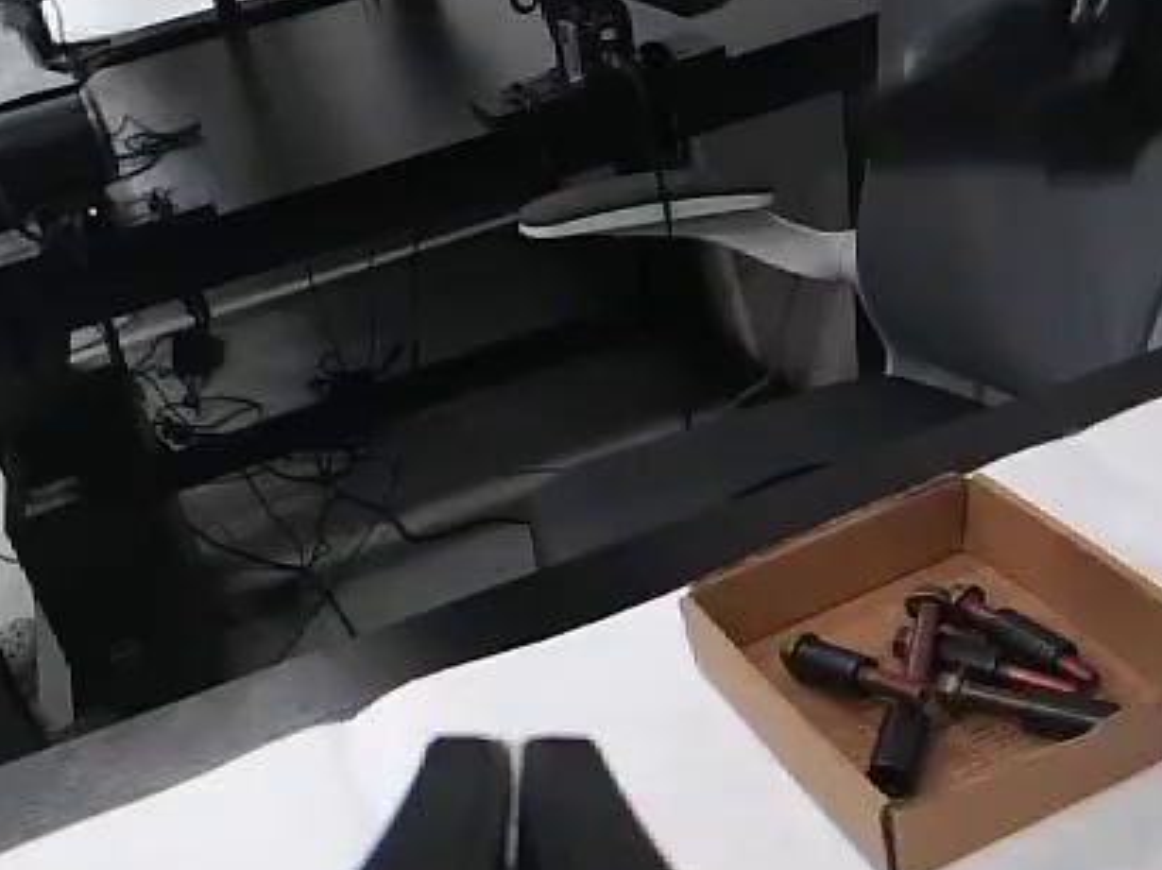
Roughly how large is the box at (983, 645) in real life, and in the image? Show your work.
Actual size: about 15.9 cm
Edge pixels: (771, 750), (1135, 571)
Apparent size = sqrt((1135 - 771)^2 + (750 - 571)^2) = 406 px
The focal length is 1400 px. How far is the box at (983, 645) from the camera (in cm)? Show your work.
Depth = focal length * actual size / apparent size = 1400 * 15.9 / 406 = 54.8 cm
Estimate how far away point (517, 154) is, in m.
1.374
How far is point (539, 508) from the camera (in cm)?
133.1
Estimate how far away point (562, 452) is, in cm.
219.8
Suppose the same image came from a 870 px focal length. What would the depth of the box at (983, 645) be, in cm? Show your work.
Depth = focal length * actual size / apparent size = 870 * 15.9 / 406 = 34.1 cm
